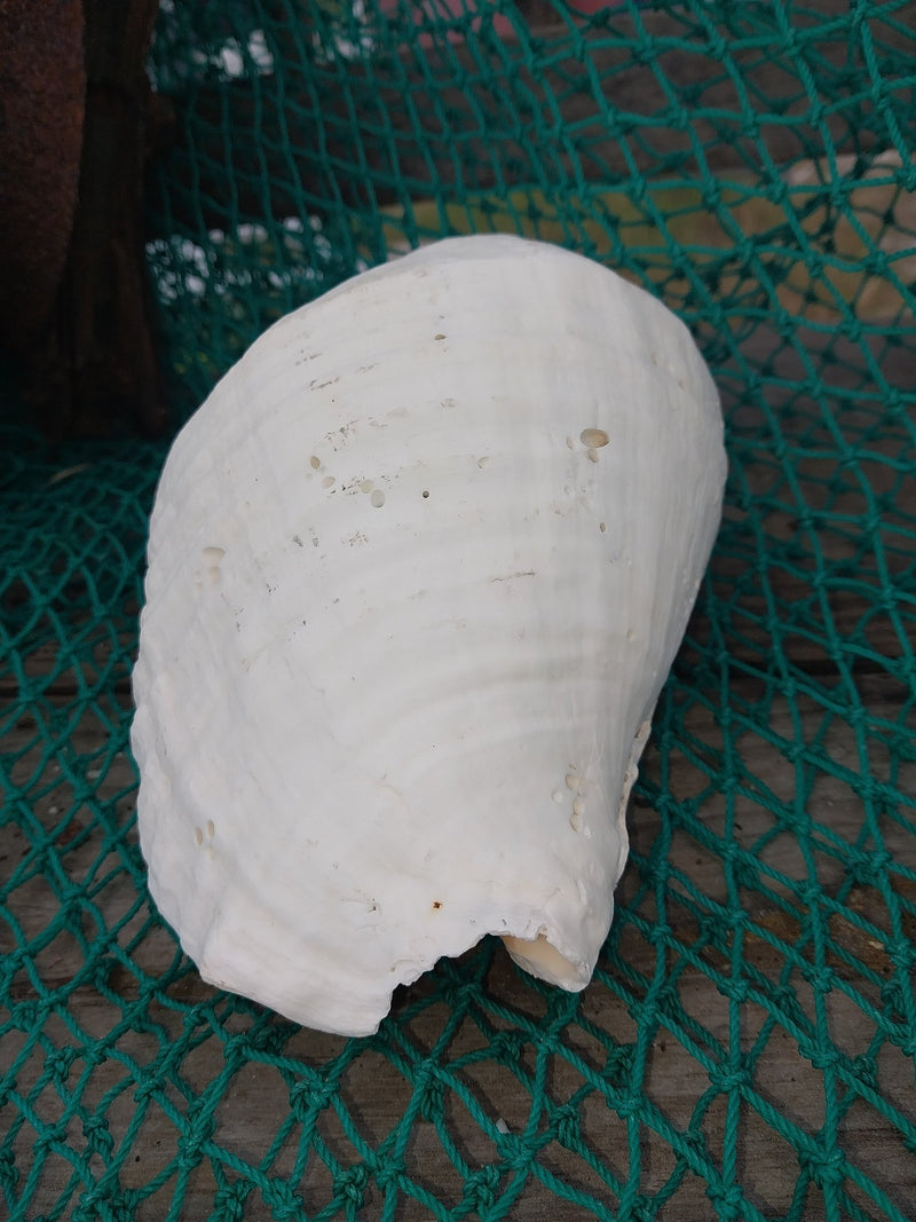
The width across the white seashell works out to 4 in.
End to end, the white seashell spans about 6 in.
